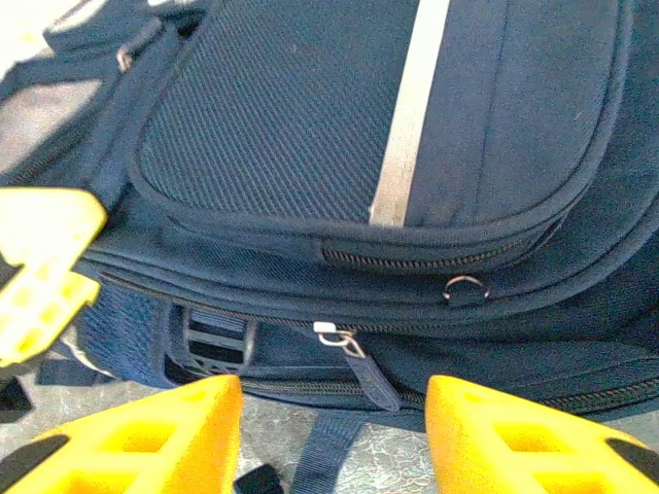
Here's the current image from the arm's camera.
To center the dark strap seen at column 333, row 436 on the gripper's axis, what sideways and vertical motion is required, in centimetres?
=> 0.1 left; 13.3 down
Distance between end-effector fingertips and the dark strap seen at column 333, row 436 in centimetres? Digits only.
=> 16.3
